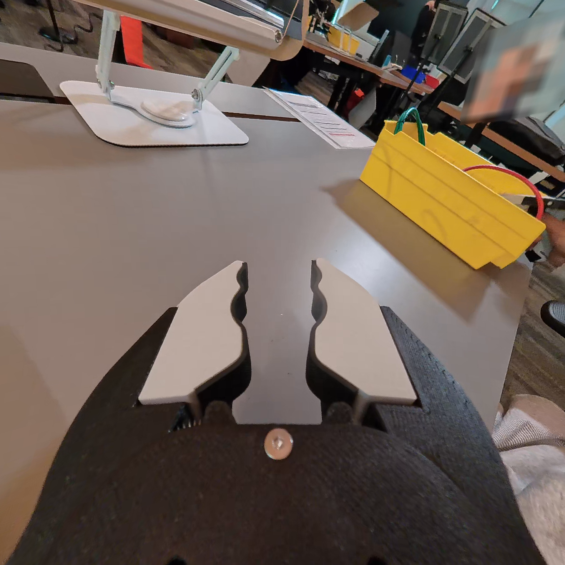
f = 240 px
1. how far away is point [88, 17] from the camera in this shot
I'd say 2637 mm.
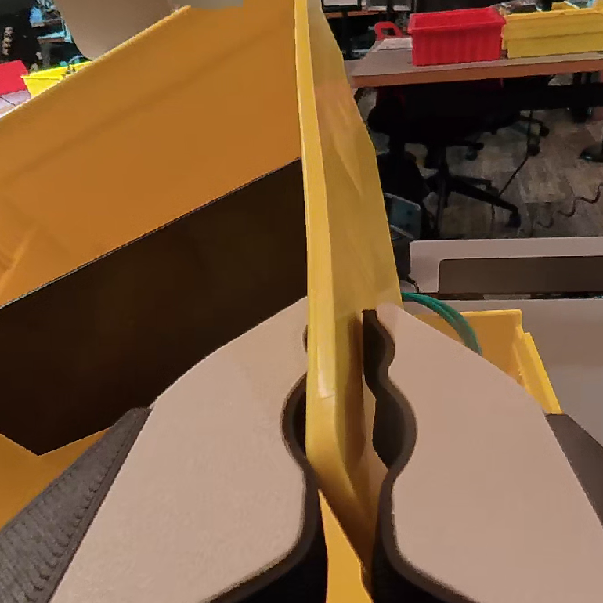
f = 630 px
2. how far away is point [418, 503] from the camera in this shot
I'd say 76 mm.
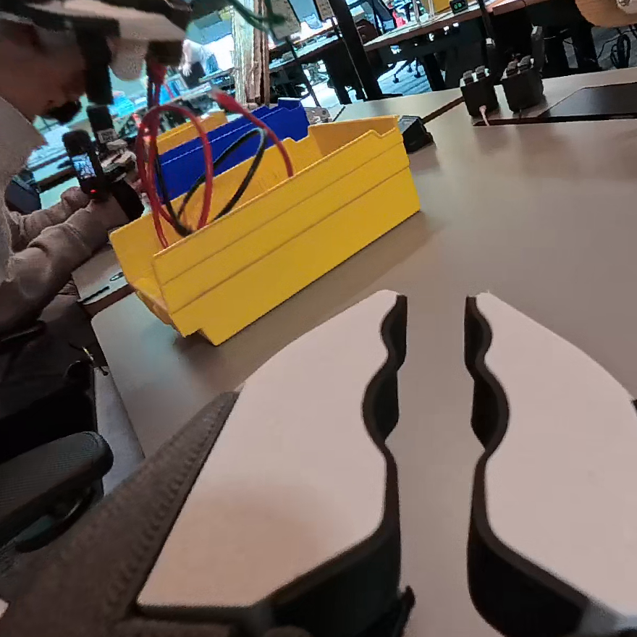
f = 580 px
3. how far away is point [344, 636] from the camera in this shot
I'd say 75 mm.
